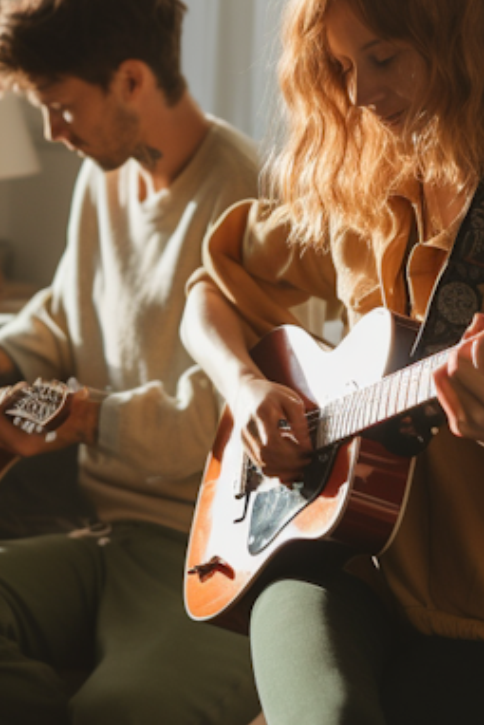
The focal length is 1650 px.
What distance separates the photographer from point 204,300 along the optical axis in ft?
6.62

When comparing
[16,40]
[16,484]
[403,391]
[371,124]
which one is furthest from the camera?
[16,484]

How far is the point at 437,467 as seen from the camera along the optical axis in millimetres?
1615

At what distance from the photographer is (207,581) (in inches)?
71.9

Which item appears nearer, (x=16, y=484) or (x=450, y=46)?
(x=450, y=46)

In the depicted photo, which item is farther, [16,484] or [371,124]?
[16,484]

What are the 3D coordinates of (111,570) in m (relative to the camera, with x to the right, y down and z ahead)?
(-0.17, 0.26, 2.12)

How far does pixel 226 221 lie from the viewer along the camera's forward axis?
201 cm

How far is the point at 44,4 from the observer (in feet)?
7.07

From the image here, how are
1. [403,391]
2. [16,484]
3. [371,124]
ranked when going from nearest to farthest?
[403,391] < [371,124] < [16,484]

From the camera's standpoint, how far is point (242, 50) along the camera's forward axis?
132 inches

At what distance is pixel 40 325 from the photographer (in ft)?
7.91

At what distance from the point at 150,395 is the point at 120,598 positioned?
26 cm

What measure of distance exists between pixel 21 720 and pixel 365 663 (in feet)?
1.91

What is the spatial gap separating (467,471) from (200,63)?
7.04ft

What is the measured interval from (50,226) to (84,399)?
2.09 meters

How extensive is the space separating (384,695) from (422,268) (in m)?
0.43

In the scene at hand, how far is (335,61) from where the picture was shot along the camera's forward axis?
1.76m

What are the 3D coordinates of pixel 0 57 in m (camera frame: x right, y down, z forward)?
(-0.32, -0.41, 2.19)

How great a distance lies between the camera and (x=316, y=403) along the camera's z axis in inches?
68.6

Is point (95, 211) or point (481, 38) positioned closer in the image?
point (481, 38)

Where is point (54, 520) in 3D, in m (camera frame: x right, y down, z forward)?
(-0.28, 0.24, 2.51)

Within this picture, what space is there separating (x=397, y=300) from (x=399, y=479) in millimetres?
240
